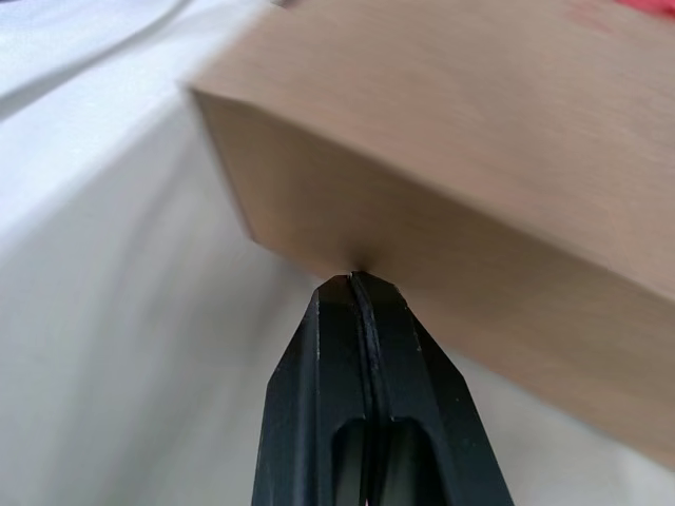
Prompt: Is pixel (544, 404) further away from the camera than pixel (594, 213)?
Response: yes

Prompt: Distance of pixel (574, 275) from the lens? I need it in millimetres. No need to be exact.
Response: Around 62 mm.

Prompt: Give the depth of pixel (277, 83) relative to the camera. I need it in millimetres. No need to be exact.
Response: 69 mm, roughly.

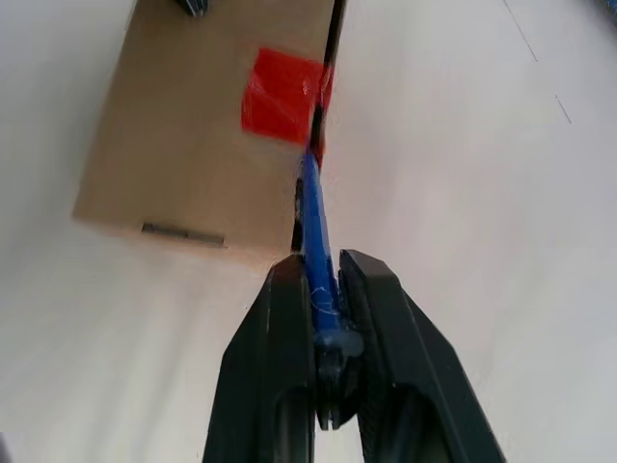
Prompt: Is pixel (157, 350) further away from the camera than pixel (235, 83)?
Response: yes

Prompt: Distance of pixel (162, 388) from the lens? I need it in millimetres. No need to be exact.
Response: Around 203 mm.

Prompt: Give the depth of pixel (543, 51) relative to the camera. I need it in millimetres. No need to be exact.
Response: 271 mm, roughly.

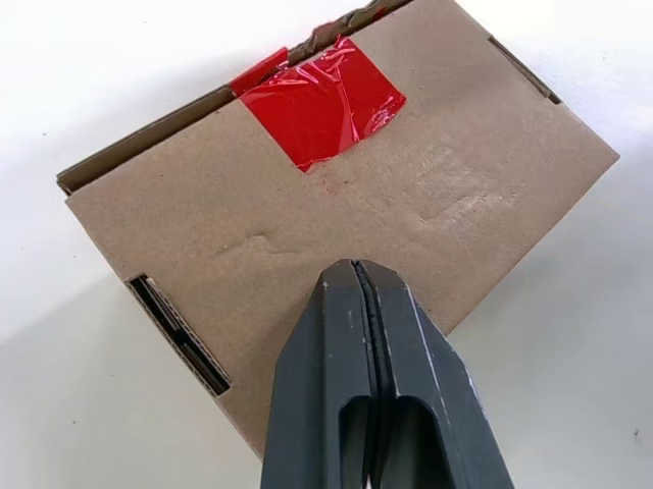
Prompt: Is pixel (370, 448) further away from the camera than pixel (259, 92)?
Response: no

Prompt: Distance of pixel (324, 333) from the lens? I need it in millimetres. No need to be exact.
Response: Around 66 mm.

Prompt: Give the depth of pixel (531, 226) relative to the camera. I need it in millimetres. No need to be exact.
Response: 117 mm, roughly.

